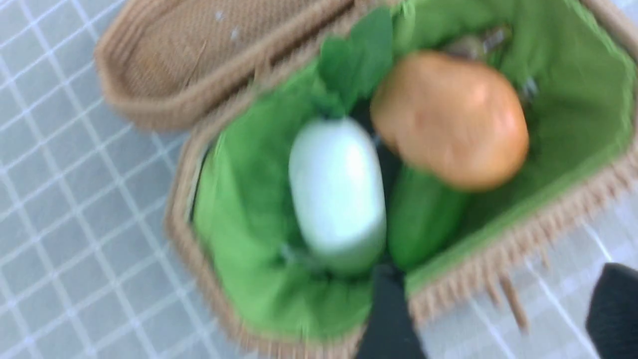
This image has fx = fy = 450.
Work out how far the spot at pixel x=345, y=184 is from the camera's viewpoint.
25 centimetres
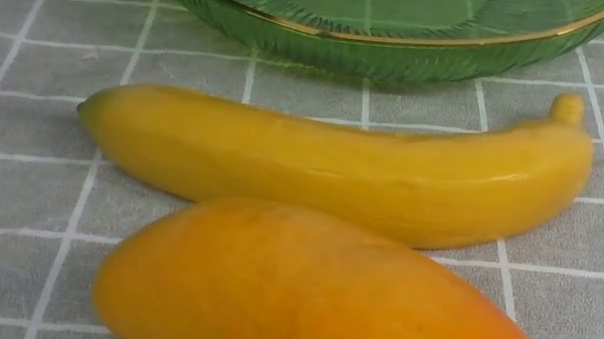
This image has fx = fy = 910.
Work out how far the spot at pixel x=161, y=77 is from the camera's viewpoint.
38 centimetres
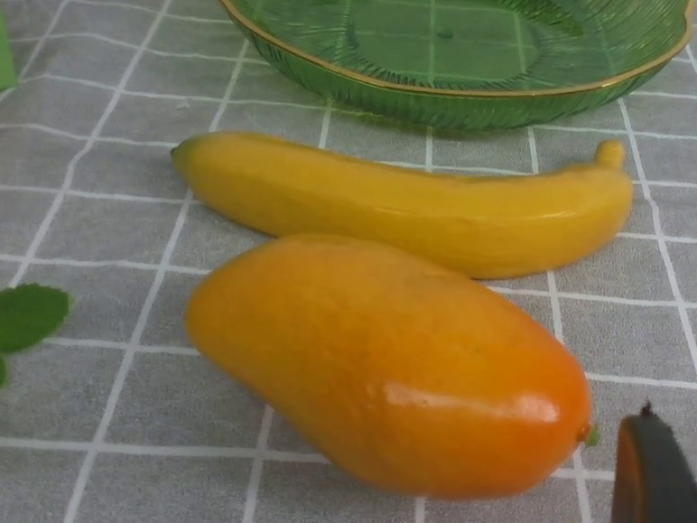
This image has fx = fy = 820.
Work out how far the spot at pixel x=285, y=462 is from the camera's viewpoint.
24 centimetres
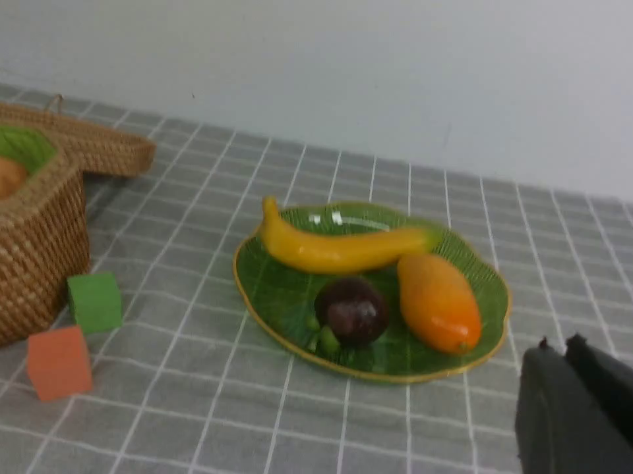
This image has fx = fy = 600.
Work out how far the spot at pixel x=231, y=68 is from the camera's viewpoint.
82 centimetres
